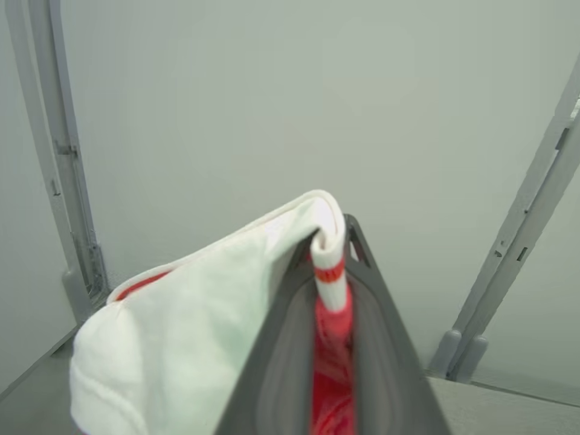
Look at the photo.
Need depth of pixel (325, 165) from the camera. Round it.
59 cm.
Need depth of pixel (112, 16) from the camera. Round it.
57 cm.
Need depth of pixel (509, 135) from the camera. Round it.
48 cm.
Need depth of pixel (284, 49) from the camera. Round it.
52 cm.
